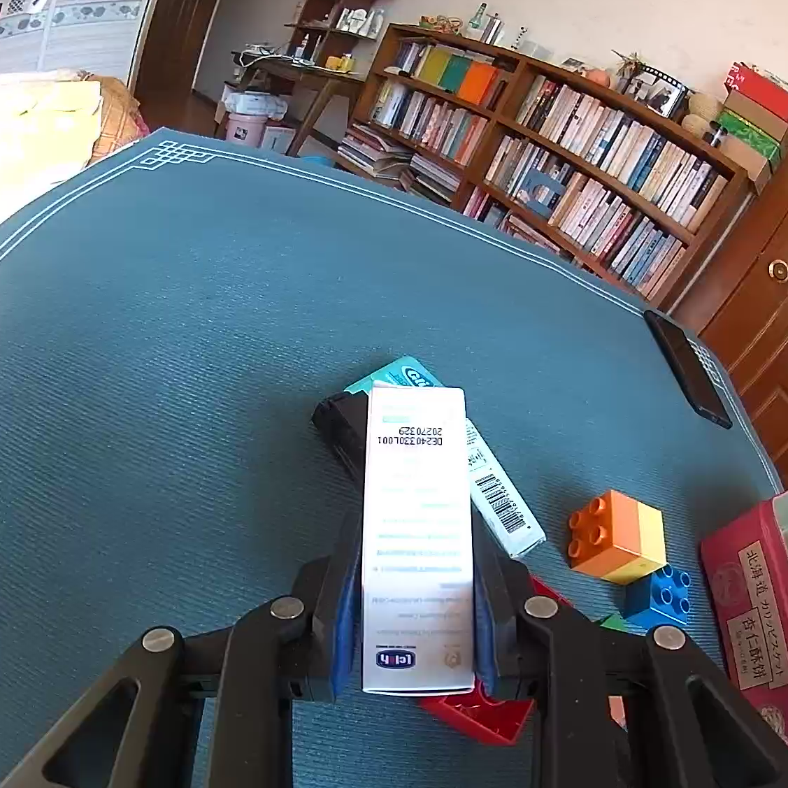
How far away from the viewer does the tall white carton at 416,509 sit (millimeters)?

95

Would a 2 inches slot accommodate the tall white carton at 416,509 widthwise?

Yes.

